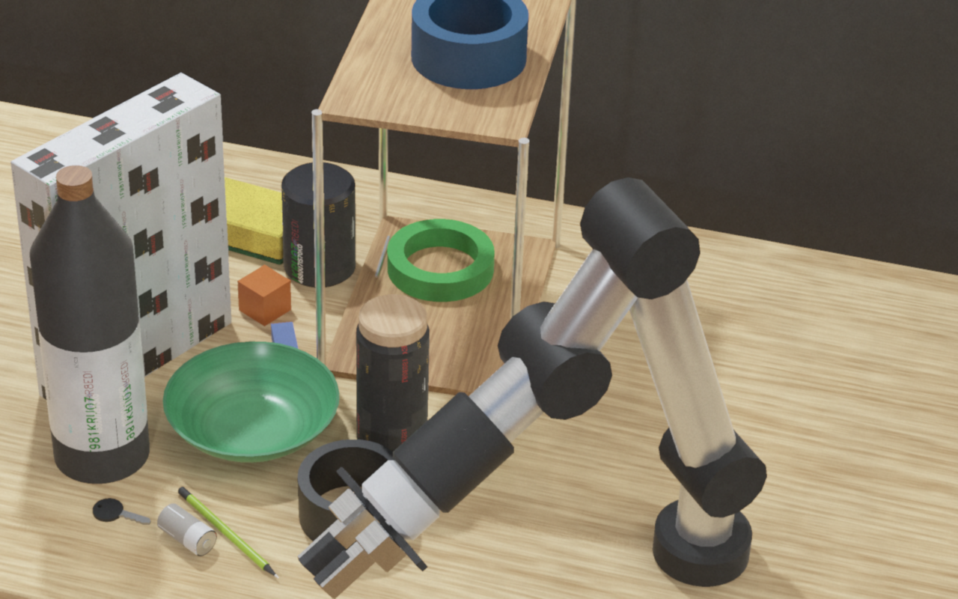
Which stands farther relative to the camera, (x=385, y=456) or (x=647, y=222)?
(x=385, y=456)

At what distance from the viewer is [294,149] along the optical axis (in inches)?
101.94

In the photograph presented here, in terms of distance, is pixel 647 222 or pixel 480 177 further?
pixel 480 177

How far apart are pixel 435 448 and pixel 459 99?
39.0 cm

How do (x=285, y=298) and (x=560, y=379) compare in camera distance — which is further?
(x=285, y=298)

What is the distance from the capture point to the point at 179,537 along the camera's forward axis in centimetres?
191.8

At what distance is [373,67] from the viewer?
1994mm

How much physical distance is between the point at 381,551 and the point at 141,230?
1.531 ft

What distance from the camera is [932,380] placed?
84.33 inches

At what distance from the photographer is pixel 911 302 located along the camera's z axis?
223.9 cm

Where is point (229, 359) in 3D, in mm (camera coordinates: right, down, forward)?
(-238, 57, 2091)

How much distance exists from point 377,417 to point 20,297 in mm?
438

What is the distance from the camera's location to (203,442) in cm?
202.3

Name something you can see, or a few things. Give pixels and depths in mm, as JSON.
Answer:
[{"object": "battery", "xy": [186, 529], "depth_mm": 1914}, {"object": "block", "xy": [264, 295], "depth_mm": 2155}]

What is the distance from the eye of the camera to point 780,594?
1.908 m

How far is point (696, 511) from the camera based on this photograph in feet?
6.166

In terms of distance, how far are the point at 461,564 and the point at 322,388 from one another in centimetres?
24.4

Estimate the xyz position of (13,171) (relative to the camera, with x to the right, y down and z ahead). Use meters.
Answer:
(-0.408, -0.112, 1.921)
